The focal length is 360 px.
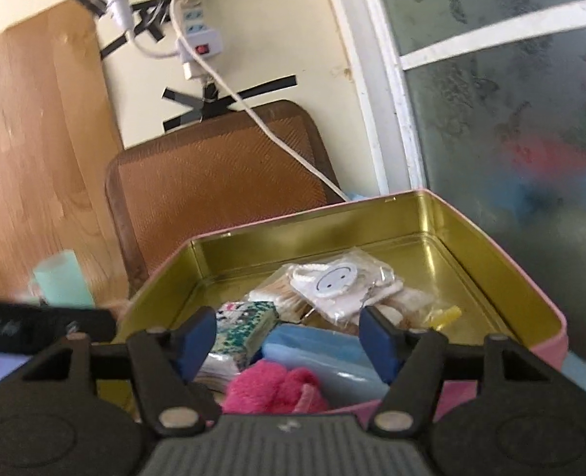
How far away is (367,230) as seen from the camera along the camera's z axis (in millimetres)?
428

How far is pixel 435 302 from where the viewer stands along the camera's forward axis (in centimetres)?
26.3

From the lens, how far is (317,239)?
17.22 inches

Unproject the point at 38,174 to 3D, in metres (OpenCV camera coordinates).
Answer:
(-0.441, -0.106, 0.511)

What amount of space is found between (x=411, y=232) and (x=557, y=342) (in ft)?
0.972

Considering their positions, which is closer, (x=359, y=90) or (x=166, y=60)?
(x=166, y=60)

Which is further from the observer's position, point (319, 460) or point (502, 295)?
point (502, 295)

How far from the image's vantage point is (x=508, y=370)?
0.075m

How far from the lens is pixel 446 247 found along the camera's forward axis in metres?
0.372

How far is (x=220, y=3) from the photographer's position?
0.509 metres

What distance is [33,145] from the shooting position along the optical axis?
494 millimetres

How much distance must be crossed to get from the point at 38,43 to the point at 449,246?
0.702m

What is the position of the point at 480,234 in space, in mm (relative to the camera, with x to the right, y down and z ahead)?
(147, -2, 258)

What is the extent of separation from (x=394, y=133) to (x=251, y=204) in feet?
0.878

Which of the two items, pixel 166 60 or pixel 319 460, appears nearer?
pixel 319 460

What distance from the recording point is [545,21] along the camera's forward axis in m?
0.225

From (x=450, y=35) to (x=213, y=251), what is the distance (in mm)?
407

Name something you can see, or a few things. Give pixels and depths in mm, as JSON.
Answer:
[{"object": "tissue pack", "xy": [242, 320], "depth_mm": 283}, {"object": "light blue case", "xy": [325, 349], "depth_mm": 206}, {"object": "pink fluffy cloth", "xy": [276, 388], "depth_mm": 180}]
